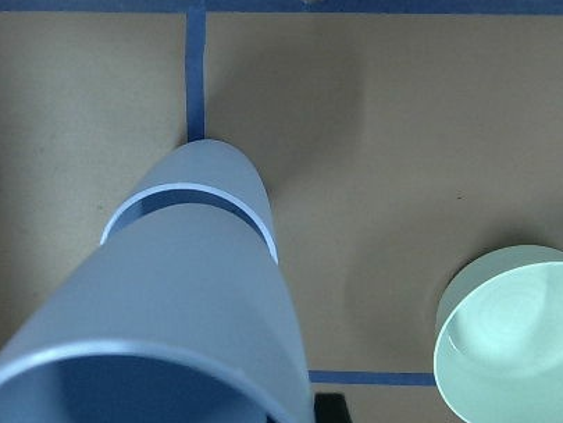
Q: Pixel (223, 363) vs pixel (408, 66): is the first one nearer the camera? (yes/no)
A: Yes.
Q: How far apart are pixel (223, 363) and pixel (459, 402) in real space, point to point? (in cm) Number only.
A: 29.9
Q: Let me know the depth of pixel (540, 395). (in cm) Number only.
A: 40.9
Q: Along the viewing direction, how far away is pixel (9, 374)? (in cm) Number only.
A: 12.1
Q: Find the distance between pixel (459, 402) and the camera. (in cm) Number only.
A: 38.7
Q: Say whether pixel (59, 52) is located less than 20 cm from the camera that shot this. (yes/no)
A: No.
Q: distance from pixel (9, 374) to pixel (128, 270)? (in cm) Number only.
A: 3.9
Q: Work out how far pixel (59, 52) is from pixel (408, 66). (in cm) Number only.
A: 18.8
